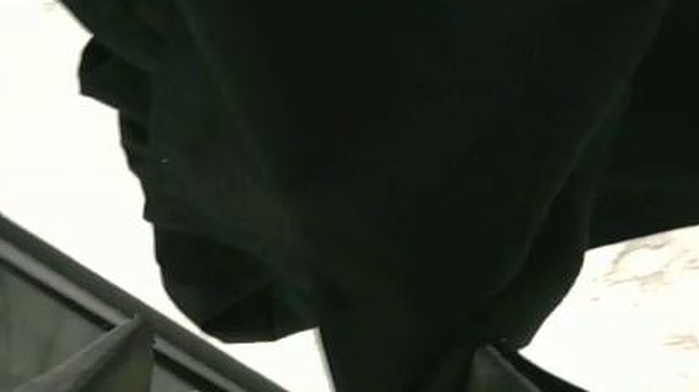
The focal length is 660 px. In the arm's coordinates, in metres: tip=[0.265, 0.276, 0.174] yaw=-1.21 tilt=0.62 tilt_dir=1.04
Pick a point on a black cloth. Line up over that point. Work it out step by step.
Black cloth: at (594, 34)
Spot straight below the gripper: (453, 162)
Error right in the picture ~ 0.051 m
Error up in the picture ~ 0.063 m
Picture right, in the arm's axes = (cos(yaw), sin(yaw)) = (cos(-1.21), sin(-1.21)) = (0.353, -0.936)
Picture up, in the arm's axes = (-sin(yaw), cos(yaw)) = (0.936, 0.353)
Move = error right * picture right + error up * picture up = 0.051 * (0.353, -0.936) + 0.063 * (0.936, 0.353) = (0.077, -0.025) m
New position = tip + move = (0.265, 0.276) + (0.077, -0.025) = (0.342, 0.251) m
Length of the move = sqrt(0.077**2 + (-0.025)**2) = 0.081 m
Lined up to begin with (within 0.02 m)? 0.081 >= 0.02, so no
